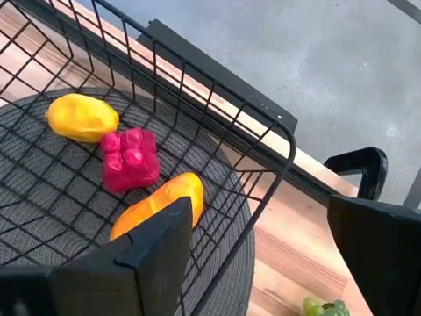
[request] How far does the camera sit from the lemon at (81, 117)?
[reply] 28.1 centimeters
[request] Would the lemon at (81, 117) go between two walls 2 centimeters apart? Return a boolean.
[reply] False
